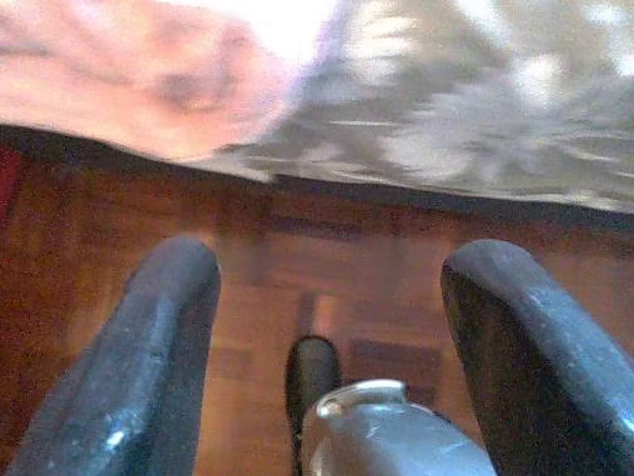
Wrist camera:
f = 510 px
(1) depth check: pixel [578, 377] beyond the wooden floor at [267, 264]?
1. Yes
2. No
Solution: 2
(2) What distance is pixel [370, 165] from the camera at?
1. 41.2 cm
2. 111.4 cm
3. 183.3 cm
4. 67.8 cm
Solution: 1
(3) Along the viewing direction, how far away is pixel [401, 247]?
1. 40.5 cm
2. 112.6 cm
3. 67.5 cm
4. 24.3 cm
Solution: 3
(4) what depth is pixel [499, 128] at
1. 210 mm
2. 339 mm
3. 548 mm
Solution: 2
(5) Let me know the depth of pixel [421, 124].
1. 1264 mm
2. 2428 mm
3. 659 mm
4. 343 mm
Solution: 4
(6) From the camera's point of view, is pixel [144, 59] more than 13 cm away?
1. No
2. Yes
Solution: 2
